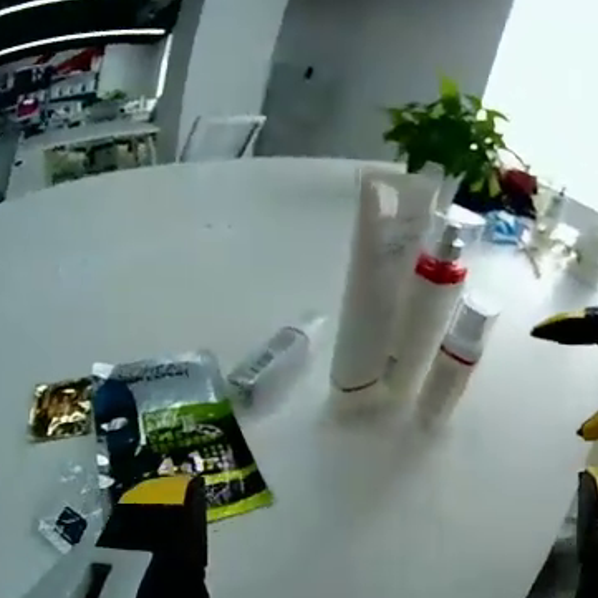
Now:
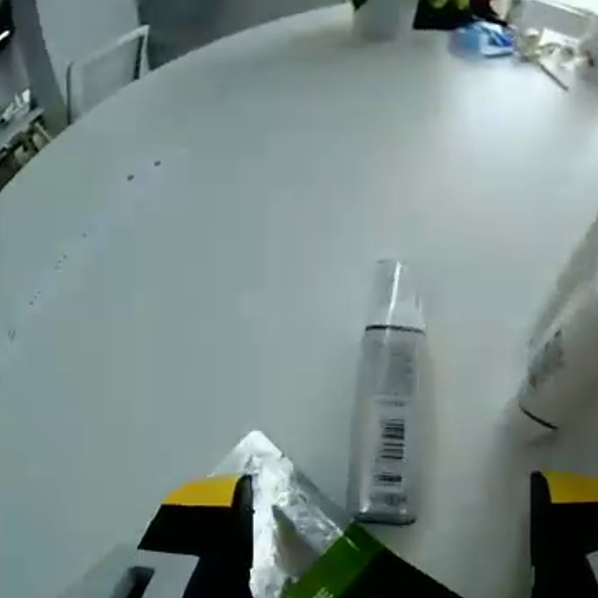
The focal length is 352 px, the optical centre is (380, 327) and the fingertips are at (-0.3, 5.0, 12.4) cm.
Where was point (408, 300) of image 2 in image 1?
[312, 325]
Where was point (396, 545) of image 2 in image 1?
[238, 415]
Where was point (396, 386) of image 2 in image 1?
[280, 345]
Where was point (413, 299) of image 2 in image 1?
[315, 328]
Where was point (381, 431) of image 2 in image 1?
[262, 354]
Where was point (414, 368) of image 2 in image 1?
[293, 344]
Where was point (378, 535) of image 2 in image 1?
[233, 406]
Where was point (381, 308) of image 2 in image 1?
[297, 323]
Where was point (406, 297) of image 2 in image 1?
[312, 324]
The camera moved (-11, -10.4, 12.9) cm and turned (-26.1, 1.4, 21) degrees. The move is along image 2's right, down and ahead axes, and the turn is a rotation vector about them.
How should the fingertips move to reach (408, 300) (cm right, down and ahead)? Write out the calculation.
Same point in image 1: (312, 325)
Lens distortion: small
With the camera's turn undone = (312, 325) rotated by (26.1, -1.4, -21) degrees = (269, 186)
Parallax in x = 269 − 408 = -139 px
Pixels from centre = 269 − 380 = -111 px
Depth = (focal length × move right − pixels from centre × move ahead) ÷ parallax = (352 × (-11) − (-111) × 12.9) ÷ (-139) = (-3872 − (-1431.9)) ÷ (-139) = -2440.1 ÷ (-139) = 17.6 cm
Right of the camera = (x − centre x) × depth ÷ focal length = (408 − 380) × 17.6 ÷ 352 = 1.4 cm
Down from the camera = (y − centre y) × depth ÷ focal length = (300 − 327) × 17.6 ÷ 352 = -1.4 cm
From the fingertips = (right, down, depth) − fingertips = (1.4, -1.4, 17.6) − (-0.3, 5.0, 12.4) = (1.7, -6.4, 5.2) cm
If I closed now, would that point be between the fingertips? no
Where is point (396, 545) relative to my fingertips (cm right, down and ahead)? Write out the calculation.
Same point in image 1: (238, 415)
Lens distortion: noticeable, but triangulation still works here
With the camera's turn undone = (238, 415) rotated by (26.1, -1.4, -21) degrees = (245, 301)
Parallax in y = 301 − 545 = -244 px
Pixels from centre = 301 − 327 = -26 px
Depth = (focal length × move down − pixels from centre × move ahead) ÷ parallax = (352 × (-10.4) − (-26) × 12.9) ÷ (-244) = (-3660.8 − (-335.4)) ÷ (-244) = -3325.4 ÷ (-244) = 13.6 cm
Right of the camera ≈ 0.7 cm
Down from the camera ≈ 9.8 cm
From the fingertips = (right, down, depth) − fingertips = (0.7, 9.8, 13.6) − (-0.3, 5.0, 12.4) = (1.0, 4.8, 1.2) cm
If I closed now, would that point be between the fingertips? no
